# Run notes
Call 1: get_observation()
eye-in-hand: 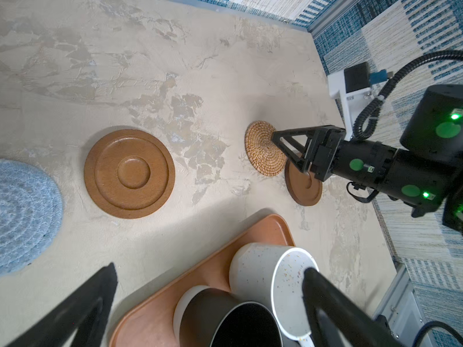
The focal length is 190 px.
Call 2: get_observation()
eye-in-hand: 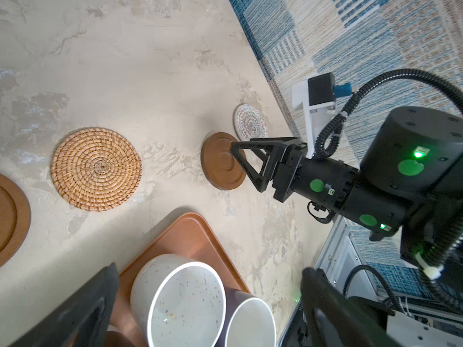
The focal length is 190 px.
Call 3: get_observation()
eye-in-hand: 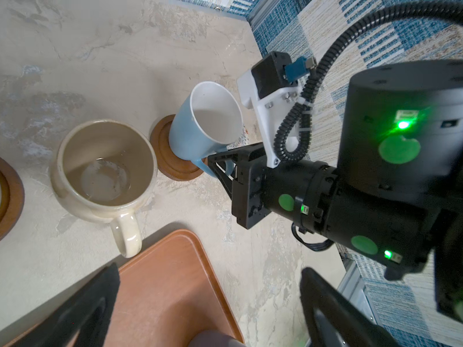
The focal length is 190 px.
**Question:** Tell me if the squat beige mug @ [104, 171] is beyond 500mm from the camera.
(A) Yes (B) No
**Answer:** B

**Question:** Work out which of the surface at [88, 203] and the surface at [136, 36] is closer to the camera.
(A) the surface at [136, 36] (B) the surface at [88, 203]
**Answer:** B

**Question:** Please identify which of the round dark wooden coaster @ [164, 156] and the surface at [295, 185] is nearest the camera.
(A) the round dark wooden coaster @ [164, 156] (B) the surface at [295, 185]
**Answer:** B

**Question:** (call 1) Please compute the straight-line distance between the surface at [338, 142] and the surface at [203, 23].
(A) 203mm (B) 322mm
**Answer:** B

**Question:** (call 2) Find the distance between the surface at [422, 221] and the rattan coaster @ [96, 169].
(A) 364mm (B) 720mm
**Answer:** A

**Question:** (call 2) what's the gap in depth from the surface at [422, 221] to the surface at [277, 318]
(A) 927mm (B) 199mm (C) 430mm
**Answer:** B

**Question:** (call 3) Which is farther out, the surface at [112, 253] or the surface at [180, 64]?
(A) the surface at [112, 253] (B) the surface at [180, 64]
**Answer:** B

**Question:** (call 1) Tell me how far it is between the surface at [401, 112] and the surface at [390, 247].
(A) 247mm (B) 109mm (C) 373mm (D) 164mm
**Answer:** C

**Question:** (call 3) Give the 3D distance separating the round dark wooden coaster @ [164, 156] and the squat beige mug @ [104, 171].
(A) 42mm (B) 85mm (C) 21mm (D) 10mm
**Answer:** B

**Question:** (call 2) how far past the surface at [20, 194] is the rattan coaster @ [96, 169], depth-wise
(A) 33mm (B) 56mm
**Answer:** B

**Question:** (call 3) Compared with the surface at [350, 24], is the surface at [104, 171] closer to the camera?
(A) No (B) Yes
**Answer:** B

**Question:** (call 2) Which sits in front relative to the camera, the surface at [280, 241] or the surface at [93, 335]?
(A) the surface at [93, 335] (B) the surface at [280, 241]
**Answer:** A

